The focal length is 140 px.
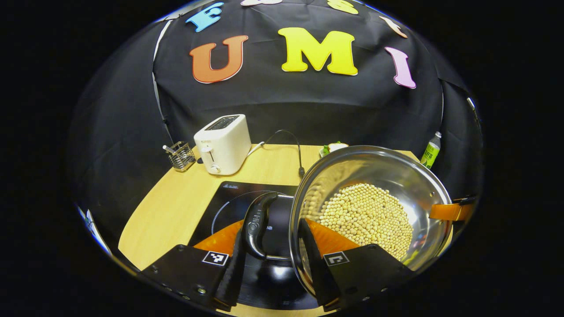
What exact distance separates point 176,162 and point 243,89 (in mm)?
418

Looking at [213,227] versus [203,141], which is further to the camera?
[203,141]

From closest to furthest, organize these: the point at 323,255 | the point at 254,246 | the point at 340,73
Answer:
the point at 323,255 < the point at 254,246 < the point at 340,73

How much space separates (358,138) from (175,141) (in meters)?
0.987

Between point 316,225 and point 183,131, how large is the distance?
2.615ft

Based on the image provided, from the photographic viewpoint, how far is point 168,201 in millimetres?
303

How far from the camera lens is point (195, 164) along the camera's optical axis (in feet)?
1.508

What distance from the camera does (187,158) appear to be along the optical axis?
1.412ft

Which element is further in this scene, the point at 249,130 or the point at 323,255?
the point at 249,130

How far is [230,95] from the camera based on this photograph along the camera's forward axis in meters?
0.519

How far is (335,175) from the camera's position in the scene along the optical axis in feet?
0.640

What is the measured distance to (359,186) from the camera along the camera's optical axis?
0.671ft

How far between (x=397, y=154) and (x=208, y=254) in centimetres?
28.5

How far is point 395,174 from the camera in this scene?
0.188 meters

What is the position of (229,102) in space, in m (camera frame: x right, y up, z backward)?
(-0.223, 0.291, -0.536)

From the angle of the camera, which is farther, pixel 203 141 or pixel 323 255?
pixel 203 141

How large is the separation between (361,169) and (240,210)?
0.237 metres

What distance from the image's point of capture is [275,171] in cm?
42.8

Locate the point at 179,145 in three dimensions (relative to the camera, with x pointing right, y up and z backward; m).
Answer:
(-0.384, 0.067, -0.427)

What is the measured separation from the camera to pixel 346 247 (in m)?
0.074

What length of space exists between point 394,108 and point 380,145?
243 millimetres

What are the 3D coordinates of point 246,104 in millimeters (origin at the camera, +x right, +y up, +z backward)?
(-144, 275, -541)

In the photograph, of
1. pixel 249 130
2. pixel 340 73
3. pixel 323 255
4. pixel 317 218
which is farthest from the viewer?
pixel 249 130
